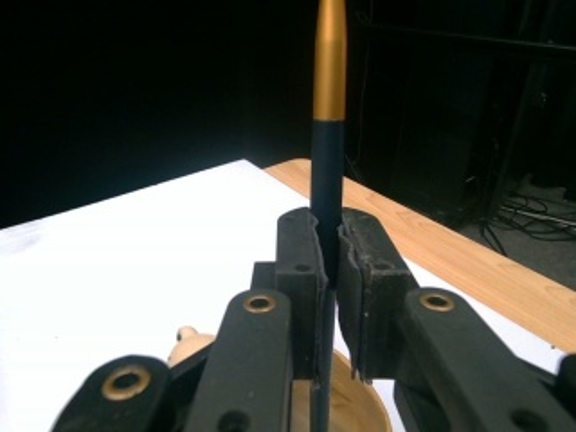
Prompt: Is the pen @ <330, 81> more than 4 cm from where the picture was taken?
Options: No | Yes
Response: Yes

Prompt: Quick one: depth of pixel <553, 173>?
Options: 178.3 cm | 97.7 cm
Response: 178.3 cm

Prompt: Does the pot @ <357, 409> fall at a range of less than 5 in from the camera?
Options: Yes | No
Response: No

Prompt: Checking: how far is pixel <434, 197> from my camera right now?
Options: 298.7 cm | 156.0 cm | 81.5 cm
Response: 156.0 cm

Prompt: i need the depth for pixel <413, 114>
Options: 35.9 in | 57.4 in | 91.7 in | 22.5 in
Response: 57.4 in

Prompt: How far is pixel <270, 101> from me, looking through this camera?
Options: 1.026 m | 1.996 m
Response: 1.026 m

